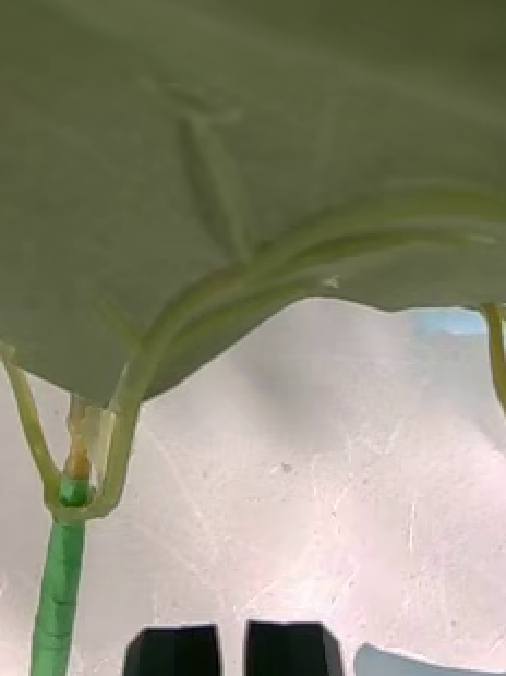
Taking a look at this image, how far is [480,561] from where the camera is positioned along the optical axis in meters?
0.133

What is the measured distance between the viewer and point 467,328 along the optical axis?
125mm

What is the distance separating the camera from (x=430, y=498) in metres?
0.131

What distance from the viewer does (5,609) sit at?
13.7cm

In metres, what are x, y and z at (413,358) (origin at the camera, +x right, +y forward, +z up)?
(0.023, 0.126, -0.003)

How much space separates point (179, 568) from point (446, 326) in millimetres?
54

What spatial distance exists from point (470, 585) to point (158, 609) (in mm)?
47

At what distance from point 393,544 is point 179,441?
3.5 cm

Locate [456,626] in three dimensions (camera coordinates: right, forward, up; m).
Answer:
(0.030, 0.136, -0.043)

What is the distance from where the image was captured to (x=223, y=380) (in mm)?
128

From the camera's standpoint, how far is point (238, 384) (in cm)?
12.8

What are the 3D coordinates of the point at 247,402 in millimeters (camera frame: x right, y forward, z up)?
(-1, 128, -9)

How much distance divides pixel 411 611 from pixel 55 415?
0.061 meters

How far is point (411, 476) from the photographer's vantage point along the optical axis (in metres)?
0.130

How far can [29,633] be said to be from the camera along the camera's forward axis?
138 mm

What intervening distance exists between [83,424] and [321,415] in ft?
0.150

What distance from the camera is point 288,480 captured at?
0.430 ft
